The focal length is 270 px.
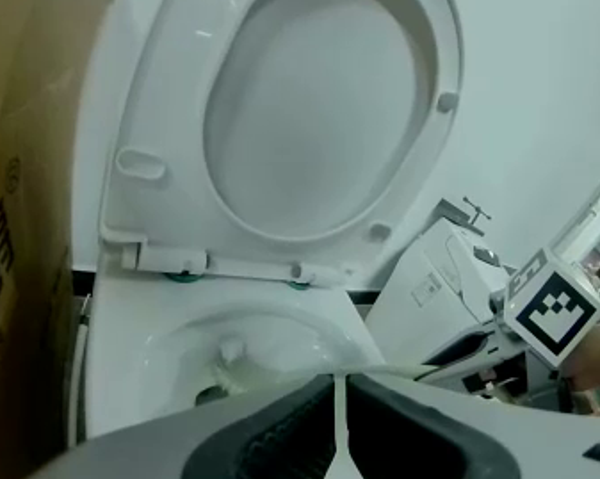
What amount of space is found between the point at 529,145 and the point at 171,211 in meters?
1.197

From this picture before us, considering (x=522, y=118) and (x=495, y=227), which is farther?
(x=495, y=227)

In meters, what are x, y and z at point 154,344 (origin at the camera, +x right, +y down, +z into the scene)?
(-0.150, 0.105, 0.251)

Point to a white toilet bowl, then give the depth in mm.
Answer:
(148, 344), 244 mm

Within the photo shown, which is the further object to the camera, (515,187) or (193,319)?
(515,187)

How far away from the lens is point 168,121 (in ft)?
0.658

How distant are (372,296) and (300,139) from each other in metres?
0.920

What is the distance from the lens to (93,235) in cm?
50.2

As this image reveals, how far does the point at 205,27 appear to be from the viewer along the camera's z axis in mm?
170

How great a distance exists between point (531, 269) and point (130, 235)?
374 millimetres

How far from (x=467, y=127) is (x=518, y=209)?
806 millimetres

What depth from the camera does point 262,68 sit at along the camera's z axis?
217 mm

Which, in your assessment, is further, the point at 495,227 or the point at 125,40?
the point at 495,227

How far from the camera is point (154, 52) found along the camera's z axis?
0.167 m

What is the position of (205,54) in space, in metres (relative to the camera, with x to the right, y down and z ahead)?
(-0.075, -0.141, 0.181)

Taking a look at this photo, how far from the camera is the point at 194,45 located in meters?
0.175

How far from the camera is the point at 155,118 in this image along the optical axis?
19.5 centimetres

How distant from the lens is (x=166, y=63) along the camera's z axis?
175mm
